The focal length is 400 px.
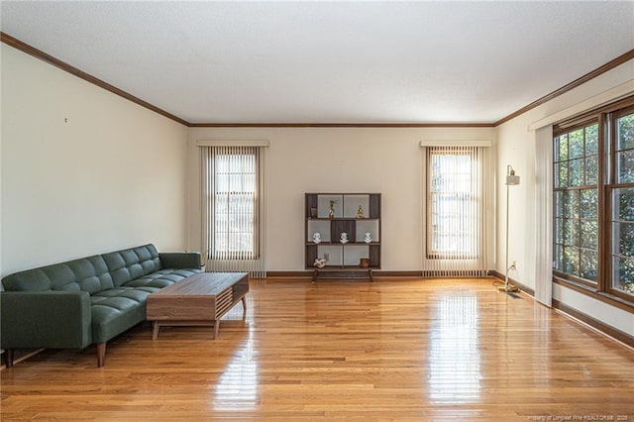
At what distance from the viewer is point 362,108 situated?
5957mm

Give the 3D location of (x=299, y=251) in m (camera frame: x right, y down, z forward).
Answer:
(-0.32, 0.73, 7.26)

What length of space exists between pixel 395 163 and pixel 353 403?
5.10m

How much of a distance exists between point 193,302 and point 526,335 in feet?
11.1

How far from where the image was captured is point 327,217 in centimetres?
712

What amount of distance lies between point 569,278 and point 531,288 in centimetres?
90

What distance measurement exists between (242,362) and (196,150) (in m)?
4.83

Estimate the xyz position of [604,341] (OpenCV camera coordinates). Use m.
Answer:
(2.84, 1.28, 3.92)

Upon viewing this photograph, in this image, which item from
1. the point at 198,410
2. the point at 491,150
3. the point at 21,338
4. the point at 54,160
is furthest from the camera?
the point at 491,150

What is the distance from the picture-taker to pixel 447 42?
11.4 ft

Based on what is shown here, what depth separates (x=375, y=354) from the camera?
358 centimetres

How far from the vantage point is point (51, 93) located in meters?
3.91

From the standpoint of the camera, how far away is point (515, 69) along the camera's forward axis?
13.8 ft

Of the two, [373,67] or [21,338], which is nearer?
[21,338]

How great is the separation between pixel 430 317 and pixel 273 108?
3.70 m

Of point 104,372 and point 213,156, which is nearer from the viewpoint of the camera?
point 104,372

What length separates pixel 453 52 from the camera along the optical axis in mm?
3707

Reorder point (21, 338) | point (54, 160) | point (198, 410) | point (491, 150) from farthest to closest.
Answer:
point (491, 150), point (54, 160), point (21, 338), point (198, 410)

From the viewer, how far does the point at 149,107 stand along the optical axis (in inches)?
230

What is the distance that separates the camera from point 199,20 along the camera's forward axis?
3.09 meters

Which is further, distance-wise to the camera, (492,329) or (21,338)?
(492,329)

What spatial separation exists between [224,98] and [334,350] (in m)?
3.64

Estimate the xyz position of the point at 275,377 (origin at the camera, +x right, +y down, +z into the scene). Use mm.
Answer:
(-320, 1298, 3092)
